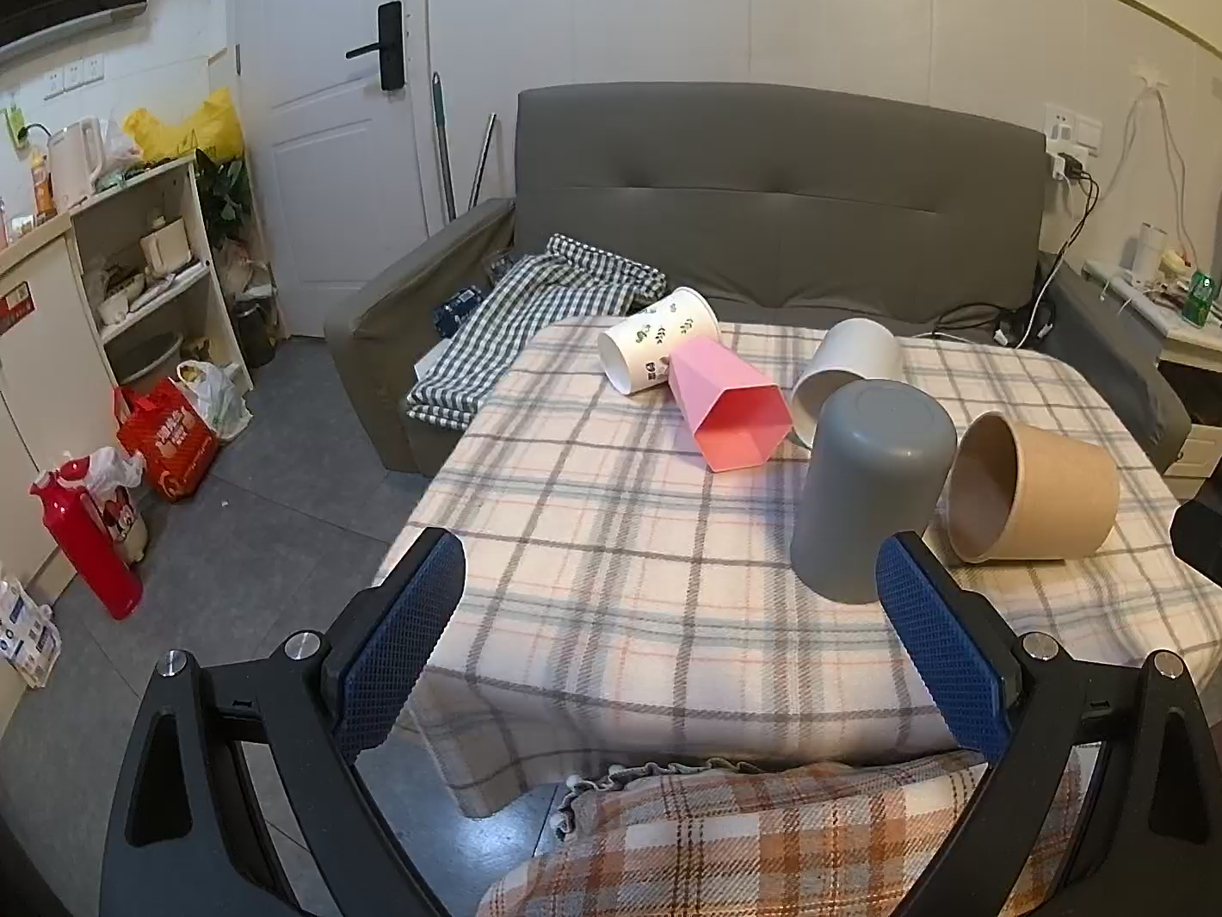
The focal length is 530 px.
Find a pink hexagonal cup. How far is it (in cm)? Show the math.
Location: (738, 417)
Edges: (702, 338), (759, 463)
Size in pixels = sqrt((759 - 702)**2 + (463 - 338)**2) = 137 px
True size ~ 9.7 cm
Distance = focal length * true size / size in pixels = 530 * 9.7 / 137 = 37.5 cm
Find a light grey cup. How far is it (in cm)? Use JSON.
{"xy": [886, 441], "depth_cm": 20.8}
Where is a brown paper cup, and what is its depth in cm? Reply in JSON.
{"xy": [1030, 491], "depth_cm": 21.7}
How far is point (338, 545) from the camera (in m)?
0.867
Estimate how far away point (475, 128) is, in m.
1.131
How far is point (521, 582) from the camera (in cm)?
26.0
